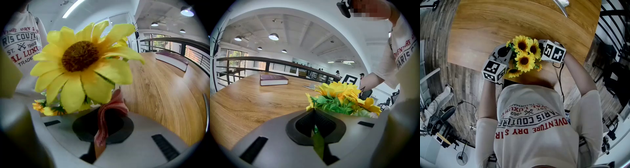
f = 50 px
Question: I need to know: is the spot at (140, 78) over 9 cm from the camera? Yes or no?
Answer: Yes.

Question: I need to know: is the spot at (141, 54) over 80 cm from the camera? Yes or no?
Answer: No.

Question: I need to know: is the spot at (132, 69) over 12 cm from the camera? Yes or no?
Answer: Yes.

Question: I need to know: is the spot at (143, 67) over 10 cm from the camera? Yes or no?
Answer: Yes.

